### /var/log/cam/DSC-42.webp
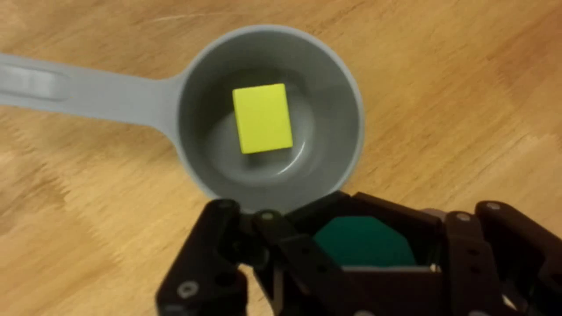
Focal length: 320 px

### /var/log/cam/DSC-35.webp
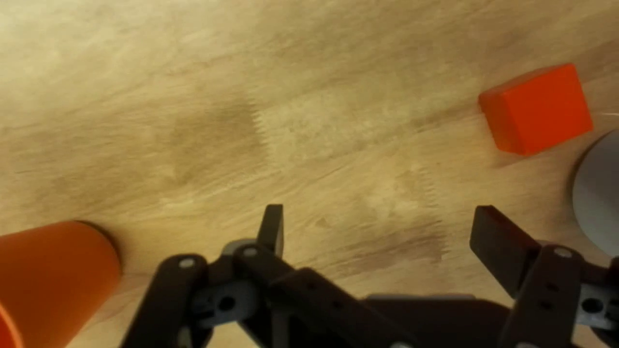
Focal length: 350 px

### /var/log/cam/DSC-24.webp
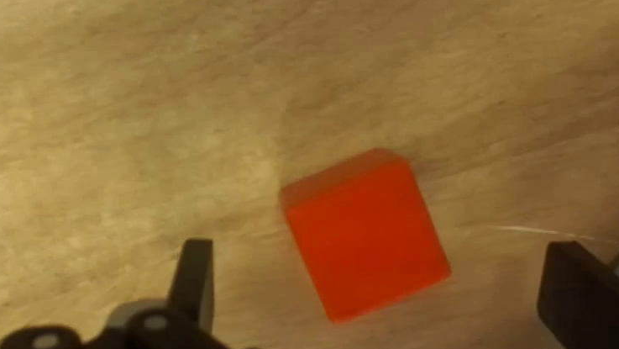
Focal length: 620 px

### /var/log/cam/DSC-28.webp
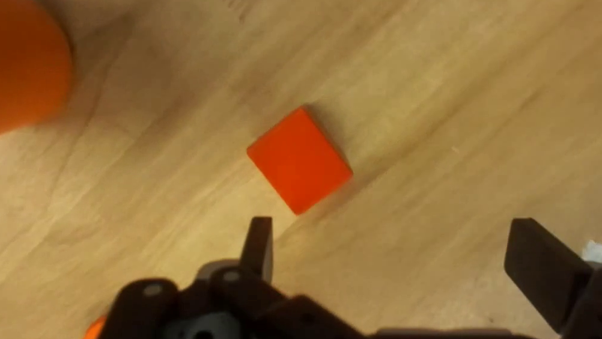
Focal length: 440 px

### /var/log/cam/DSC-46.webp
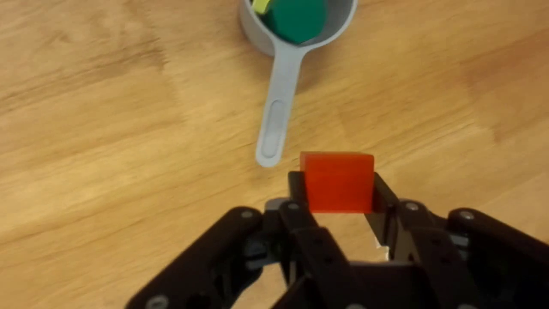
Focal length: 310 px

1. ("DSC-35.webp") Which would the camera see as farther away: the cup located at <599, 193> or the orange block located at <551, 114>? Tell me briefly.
That's the cup.
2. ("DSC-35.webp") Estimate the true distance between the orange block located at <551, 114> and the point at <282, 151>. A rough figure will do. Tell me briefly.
Around 13 centimetres, point to point.
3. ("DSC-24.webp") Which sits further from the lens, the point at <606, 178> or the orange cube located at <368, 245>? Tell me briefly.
It would be the point at <606, 178>.
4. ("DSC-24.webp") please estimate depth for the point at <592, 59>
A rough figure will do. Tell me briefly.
About 18 centimetres from the camera.
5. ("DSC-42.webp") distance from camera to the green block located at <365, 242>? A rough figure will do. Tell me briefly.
I'd say 11 centimetres.
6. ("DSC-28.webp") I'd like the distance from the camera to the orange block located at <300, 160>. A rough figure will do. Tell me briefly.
Close to 17 centimetres.
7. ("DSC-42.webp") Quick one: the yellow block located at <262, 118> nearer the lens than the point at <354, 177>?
yes
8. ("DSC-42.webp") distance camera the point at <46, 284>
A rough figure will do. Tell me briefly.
Roughly 18 centimetres.
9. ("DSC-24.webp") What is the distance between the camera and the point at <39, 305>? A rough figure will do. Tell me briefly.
About 17 centimetres.
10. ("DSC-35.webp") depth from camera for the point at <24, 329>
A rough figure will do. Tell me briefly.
Roughly 14 centimetres from the viewpoint.
